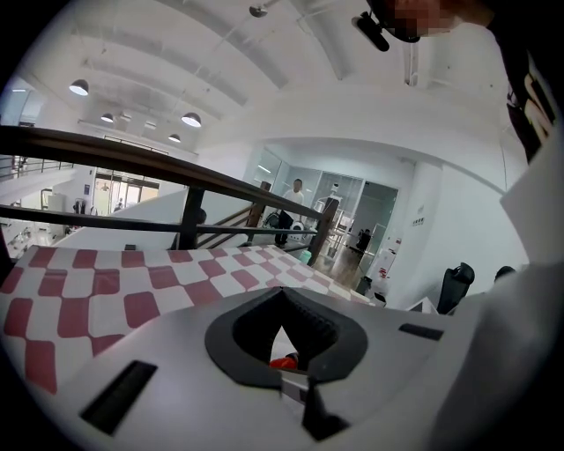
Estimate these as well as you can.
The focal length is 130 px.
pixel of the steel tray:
not in view
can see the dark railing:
yes
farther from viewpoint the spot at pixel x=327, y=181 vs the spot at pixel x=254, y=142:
spot at pixel x=327, y=181
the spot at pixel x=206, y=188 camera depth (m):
0.43
